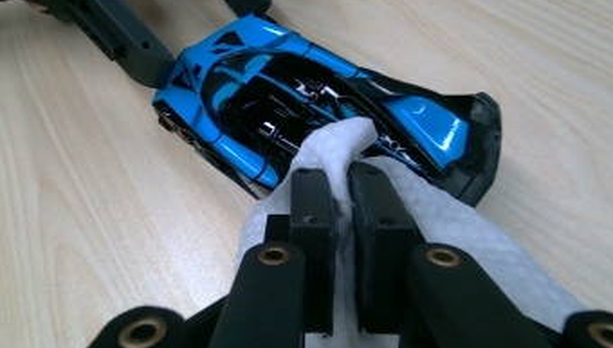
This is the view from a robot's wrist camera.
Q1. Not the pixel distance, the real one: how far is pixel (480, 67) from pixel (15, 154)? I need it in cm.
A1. I get 23.2 cm.

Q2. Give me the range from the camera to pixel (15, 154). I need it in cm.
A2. Its depth is about 19.7 cm.

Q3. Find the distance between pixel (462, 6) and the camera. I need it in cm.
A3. 19.4 cm from the camera.

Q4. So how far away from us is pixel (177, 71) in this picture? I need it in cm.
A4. The camera is 17.7 cm from pixel (177, 71).

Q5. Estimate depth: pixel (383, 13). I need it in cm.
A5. The depth is 20.1 cm.

